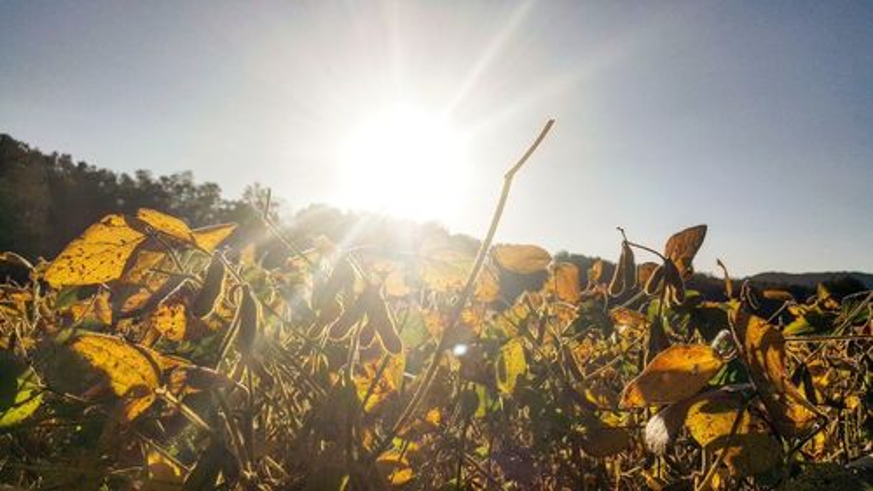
length (the seed pod @ (248, 322)) (m): 0.043
the yellow leaf @ (772, 374) measured length (m): 0.078
the seed pod @ (248, 322) range from camera (m): 0.453
the seed pod @ (248, 322) to the yellow leaf @ (772, 374) straight line (m): 0.316
